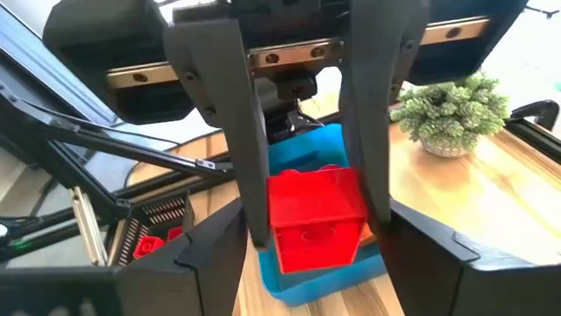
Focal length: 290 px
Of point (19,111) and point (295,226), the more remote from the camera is point (19,111).
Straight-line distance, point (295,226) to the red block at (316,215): 0.8cm.
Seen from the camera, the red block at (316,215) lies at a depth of 9.8cm.
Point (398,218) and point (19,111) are 51.6cm apart.
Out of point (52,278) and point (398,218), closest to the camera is point (52,278).
